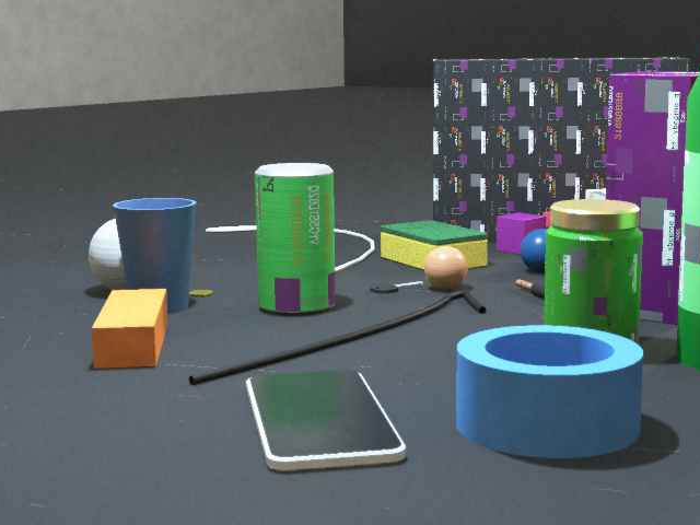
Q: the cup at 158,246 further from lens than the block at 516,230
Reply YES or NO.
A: NO
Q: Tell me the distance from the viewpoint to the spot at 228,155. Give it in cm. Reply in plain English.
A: It's roughly 224.9 centimeters from the lens.
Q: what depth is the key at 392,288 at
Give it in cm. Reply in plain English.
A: Close to 105.5 centimeters.
